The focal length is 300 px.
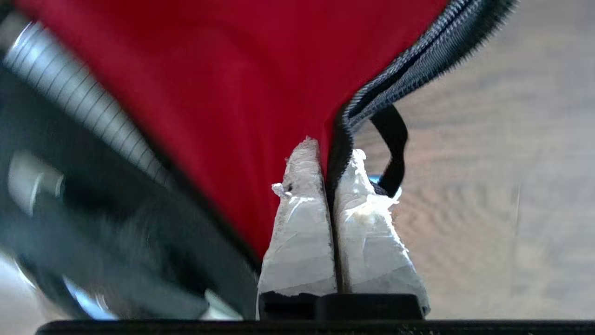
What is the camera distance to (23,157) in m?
0.189

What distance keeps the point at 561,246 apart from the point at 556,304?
6.8cm

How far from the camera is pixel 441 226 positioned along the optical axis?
305mm

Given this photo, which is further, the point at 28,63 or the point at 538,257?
the point at 538,257

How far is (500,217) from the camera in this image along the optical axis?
0.941 feet

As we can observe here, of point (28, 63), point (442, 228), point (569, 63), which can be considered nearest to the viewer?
point (28, 63)

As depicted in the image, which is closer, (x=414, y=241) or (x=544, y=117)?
(x=544, y=117)

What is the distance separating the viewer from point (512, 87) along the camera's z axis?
24.8 cm

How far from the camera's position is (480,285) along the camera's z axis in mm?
316

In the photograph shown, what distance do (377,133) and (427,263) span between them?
0.152 meters

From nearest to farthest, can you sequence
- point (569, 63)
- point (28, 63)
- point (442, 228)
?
point (28, 63) < point (569, 63) < point (442, 228)

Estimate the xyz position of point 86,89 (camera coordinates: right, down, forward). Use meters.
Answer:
(-0.124, -0.046, 0.174)

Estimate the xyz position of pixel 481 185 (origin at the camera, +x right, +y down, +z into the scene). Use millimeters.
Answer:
(172, 16, 282)

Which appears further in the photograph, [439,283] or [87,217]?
[439,283]

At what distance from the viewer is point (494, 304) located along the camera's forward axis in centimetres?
32.0

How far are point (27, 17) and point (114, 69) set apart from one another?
0.159 feet

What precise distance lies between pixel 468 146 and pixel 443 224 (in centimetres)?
8.3

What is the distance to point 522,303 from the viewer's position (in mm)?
311

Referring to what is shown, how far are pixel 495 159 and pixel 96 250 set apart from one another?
335mm

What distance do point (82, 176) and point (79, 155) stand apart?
0.015m

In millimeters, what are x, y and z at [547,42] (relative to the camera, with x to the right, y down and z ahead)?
(194, -98, 232)

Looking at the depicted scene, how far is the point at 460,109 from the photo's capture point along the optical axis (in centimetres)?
26.4

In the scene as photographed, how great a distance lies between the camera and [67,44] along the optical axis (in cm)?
16.5
